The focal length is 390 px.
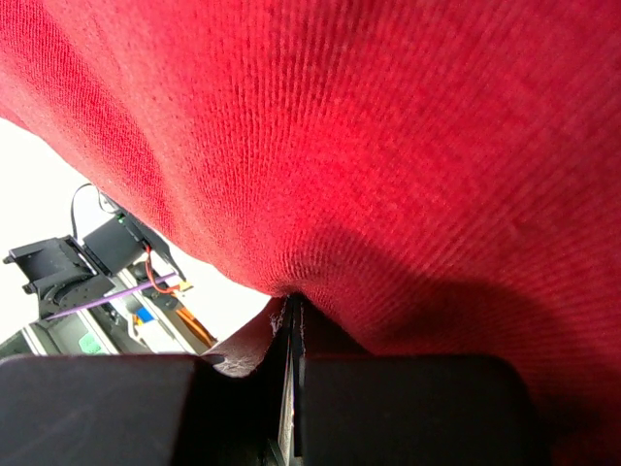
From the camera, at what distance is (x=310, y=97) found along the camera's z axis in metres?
0.072

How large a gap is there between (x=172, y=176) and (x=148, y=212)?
37mm

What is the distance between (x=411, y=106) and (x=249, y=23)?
0.106 ft

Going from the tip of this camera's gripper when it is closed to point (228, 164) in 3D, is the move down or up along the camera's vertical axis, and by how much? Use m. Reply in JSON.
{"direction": "up", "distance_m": 0.037}

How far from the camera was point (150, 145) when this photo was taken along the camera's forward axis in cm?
12.3

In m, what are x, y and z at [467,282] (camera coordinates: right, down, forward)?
(0.029, 0.009, 0.072)

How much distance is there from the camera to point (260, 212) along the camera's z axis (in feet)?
0.334

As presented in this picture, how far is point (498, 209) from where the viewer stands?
2.41 inches

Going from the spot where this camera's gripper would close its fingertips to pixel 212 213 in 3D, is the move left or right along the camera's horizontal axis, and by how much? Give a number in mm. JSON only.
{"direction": "left", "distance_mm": 26}

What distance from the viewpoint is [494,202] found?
6.1 centimetres

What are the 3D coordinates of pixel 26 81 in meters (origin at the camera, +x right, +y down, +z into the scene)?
(-0.096, -0.052, 0.128)

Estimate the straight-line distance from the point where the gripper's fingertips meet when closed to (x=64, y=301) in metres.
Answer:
0.405

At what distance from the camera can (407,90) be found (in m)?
0.061

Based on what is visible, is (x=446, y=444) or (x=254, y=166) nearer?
(x=446, y=444)

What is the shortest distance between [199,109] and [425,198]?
5.6 centimetres

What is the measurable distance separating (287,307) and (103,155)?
0.089 m

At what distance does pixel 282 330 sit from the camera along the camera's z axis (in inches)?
3.66

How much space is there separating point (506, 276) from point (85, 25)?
116 mm

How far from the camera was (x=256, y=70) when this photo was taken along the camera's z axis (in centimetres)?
7.4

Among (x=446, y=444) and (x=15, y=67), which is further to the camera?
(x=15, y=67)

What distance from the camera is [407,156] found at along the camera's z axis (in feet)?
0.222

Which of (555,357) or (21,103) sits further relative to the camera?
(21,103)

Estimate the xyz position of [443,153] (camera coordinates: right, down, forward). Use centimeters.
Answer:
(2.2, -1.4, 6.3)

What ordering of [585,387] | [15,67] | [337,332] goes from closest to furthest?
[585,387] < [337,332] < [15,67]

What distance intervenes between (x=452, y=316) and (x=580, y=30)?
2.12 inches

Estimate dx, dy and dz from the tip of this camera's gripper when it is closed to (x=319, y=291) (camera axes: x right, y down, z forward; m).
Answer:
(0.007, -0.004, -0.044)

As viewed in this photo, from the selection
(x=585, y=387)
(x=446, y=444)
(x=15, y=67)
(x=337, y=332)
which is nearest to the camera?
(x=446, y=444)
